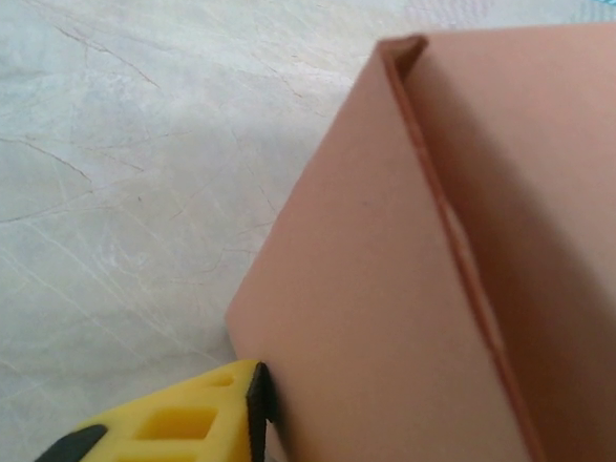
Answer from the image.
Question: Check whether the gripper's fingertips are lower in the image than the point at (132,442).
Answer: no

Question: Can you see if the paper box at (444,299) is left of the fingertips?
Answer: no

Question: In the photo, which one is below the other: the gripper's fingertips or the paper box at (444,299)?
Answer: the gripper's fingertips

